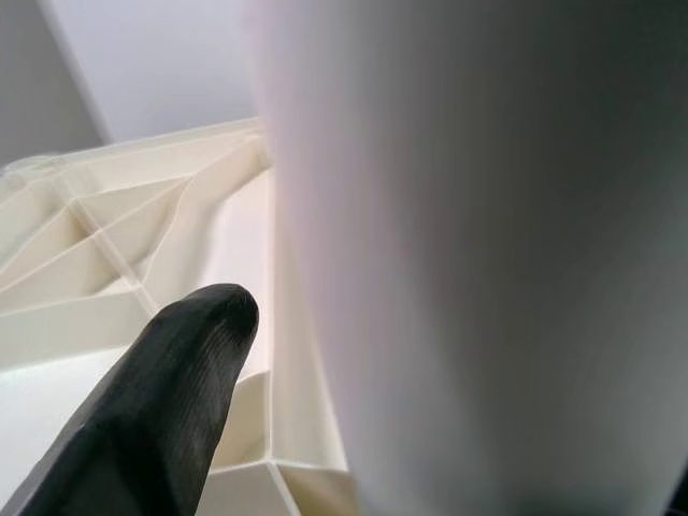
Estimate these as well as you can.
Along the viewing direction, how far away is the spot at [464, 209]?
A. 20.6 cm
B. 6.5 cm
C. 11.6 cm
B.
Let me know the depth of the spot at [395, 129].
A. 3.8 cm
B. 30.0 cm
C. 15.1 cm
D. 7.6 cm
D.
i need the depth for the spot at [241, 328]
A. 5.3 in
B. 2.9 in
B.
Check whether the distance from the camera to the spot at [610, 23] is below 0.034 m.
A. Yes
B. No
B.
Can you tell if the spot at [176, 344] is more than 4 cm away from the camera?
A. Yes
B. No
A.
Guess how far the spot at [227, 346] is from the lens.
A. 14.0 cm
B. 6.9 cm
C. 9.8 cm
B.
